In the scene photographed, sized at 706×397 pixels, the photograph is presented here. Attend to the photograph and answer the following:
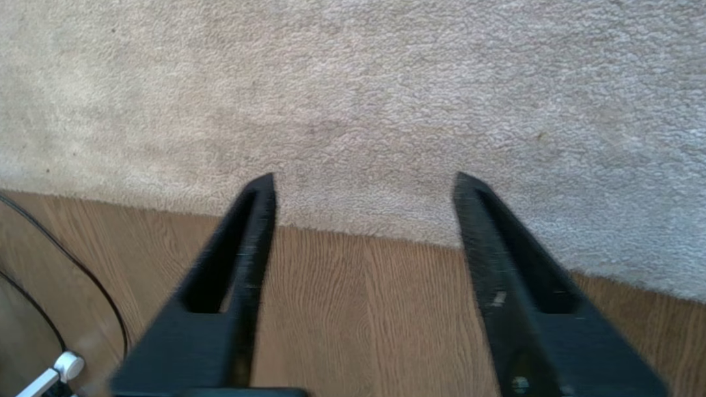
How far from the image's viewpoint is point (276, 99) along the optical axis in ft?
1.290

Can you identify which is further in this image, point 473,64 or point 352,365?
point 352,365

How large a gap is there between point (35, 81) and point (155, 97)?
0.601 ft

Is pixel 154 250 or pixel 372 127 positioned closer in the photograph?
pixel 372 127

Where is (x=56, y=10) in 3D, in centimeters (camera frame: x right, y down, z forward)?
(-31.2, -19.8, 42.9)

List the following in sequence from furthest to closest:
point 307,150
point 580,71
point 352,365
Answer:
point 352,365 > point 307,150 > point 580,71

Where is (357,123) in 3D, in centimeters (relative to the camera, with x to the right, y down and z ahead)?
(0.3, -6.6, 37.7)

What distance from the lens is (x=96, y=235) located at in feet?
2.041

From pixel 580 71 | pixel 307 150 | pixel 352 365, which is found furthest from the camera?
pixel 352 365

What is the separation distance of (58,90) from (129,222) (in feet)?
0.629

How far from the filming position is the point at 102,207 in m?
0.587

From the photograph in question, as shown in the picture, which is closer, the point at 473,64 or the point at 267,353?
the point at 473,64

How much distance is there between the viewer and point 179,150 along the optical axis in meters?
0.474

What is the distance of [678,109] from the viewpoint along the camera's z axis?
29.2 centimetres

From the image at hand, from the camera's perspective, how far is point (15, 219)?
26.01 inches

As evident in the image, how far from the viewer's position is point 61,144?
540mm

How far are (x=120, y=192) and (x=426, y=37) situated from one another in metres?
0.445

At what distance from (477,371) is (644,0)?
15.38 inches

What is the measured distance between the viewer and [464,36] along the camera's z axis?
31.4 centimetres

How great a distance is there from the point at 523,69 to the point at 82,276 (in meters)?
0.712

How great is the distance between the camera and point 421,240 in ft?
1.386

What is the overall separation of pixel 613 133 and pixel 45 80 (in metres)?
0.591

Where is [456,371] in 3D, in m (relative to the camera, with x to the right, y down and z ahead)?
(0.122, 0.205, 0.502)
